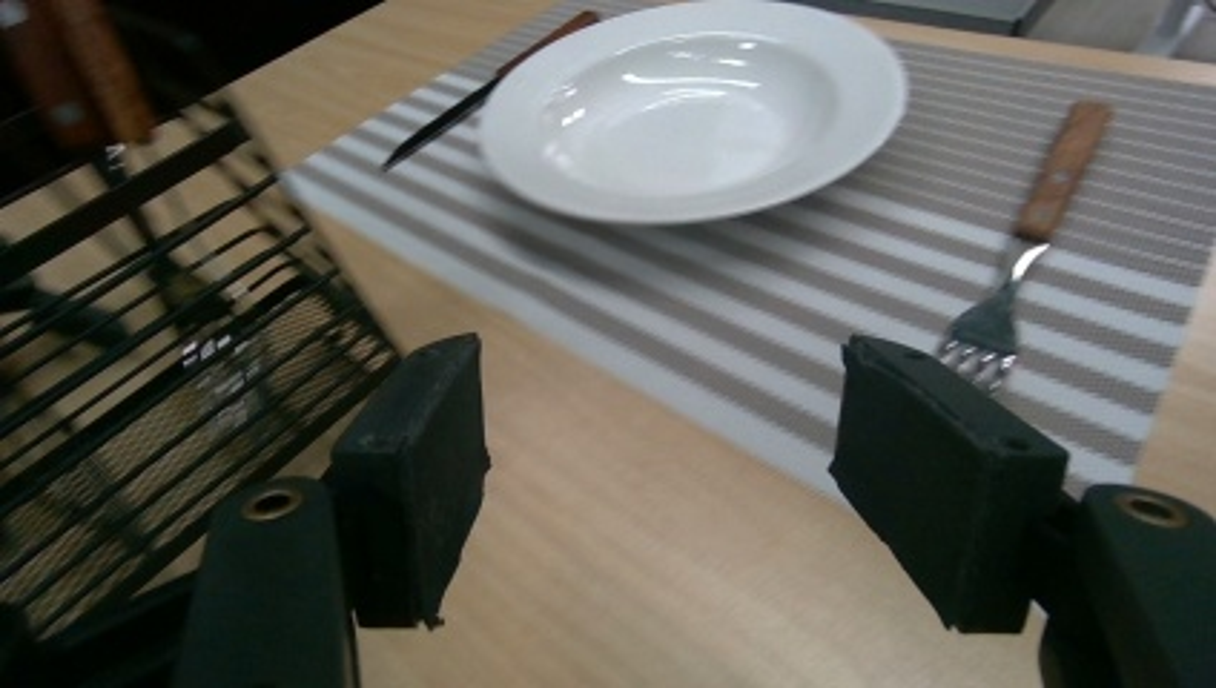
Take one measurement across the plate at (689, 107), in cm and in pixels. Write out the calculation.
Physical size ≈ 20.7 cm
Edges: (480, 111), (904, 111)
Size in pixels = 904 − 480 = 424 px
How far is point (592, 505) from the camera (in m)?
0.210
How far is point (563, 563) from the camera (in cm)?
19.9
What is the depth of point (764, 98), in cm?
34.2
